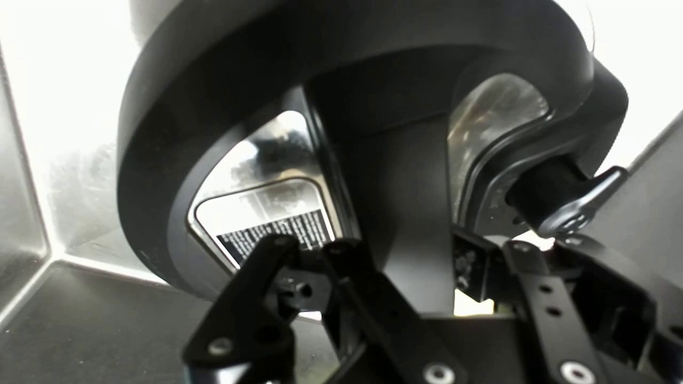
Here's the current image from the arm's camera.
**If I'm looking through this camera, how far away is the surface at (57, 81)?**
24.3 cm

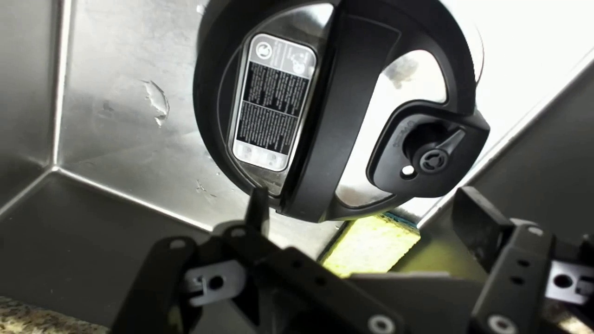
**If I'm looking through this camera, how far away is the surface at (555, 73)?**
27.7 cm

